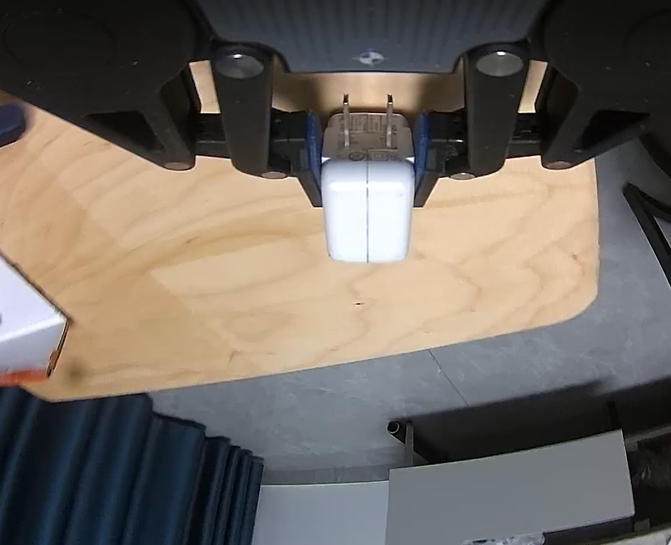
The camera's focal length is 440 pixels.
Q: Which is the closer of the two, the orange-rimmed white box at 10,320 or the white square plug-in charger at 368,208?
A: The white square plug-in charger
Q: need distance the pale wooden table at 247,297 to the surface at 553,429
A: Roughly 1355 mm
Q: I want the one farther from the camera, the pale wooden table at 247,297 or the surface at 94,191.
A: The pale wooden table at 247,297
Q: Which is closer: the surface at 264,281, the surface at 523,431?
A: The surface at 264,281
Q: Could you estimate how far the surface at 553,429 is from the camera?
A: Roughly 1253 mm
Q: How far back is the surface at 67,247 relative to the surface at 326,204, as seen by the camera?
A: Roughly 100 mm
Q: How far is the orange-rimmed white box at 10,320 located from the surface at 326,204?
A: Roughly 329 mm
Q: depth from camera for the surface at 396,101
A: Roughly 149 mm
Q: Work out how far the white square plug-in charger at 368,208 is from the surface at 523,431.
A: Roughly 1403 mm
